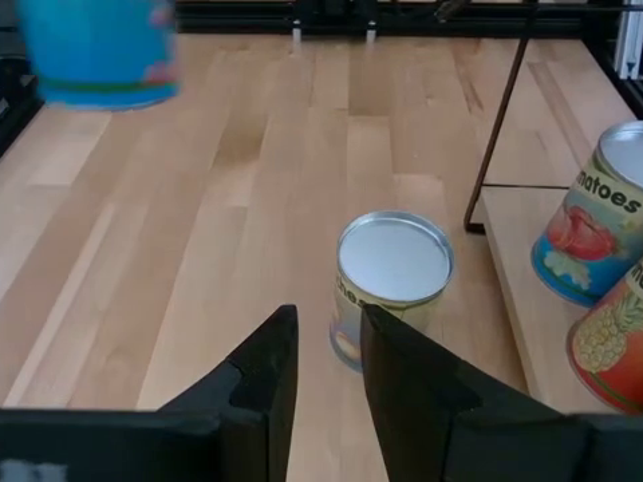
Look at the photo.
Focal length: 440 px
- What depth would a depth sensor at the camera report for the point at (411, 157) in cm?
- around 46.4 centimeters
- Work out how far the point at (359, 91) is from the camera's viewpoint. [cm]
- around 54.7 centimeters
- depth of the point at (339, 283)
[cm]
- around 26.1 centimeters
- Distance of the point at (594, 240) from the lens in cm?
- around 26.5 centimeters
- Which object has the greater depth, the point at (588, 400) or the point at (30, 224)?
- the point at (30, 224)
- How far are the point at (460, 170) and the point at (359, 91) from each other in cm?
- around 17.5 centimeters
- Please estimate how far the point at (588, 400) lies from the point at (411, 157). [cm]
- around 28.0 centimeters
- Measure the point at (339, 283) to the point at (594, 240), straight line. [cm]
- around 15.0 centimeters
